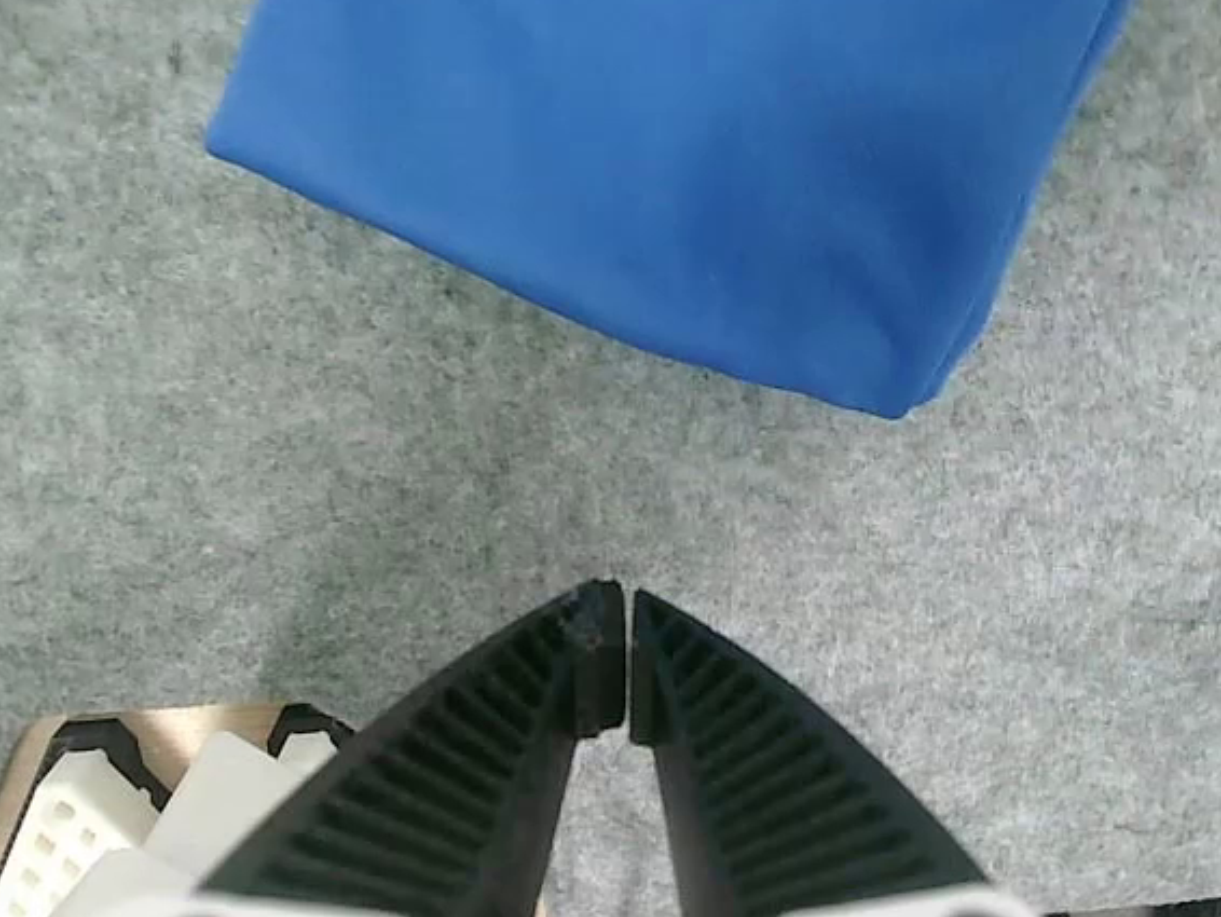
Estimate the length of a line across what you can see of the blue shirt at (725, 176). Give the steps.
Physical span ≈ 13.9 cm
Edges: (268, 176), (1040, 176)
Span in the image = 1040 - 268 = 772 px
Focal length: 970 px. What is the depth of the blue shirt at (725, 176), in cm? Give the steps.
Depth = focal length · physical span / span in the image = 970 · 13.9 / 772 = 17.5 cm
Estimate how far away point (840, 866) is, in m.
0.09
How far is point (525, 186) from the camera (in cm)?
18.2
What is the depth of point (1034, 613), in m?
0.27
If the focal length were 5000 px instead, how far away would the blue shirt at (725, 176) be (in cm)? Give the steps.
Depth = focal length · physical span / span in the image = 5000 · 13.9 / 772 = 90.0 cm
